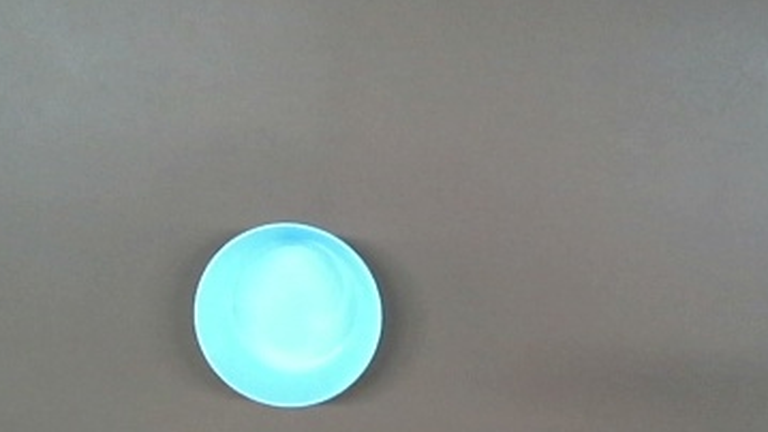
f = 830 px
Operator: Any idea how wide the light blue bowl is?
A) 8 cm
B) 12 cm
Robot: B)
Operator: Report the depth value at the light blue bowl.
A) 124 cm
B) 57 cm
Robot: B)
